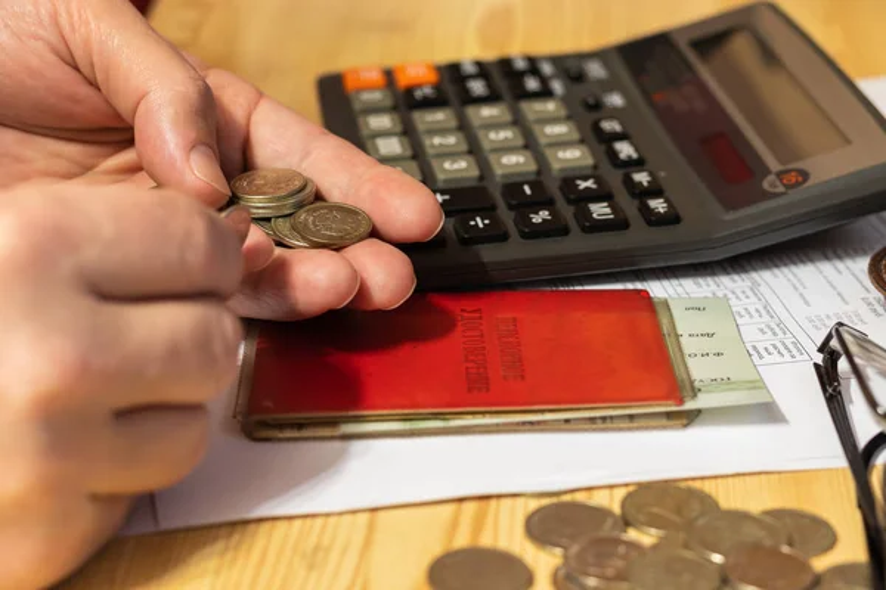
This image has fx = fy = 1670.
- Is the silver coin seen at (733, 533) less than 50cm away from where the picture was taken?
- Yes.
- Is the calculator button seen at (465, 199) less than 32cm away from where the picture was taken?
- No.
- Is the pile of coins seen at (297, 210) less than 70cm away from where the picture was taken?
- Yes.
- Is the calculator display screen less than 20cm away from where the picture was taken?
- No.
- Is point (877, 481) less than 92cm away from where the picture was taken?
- Yes.
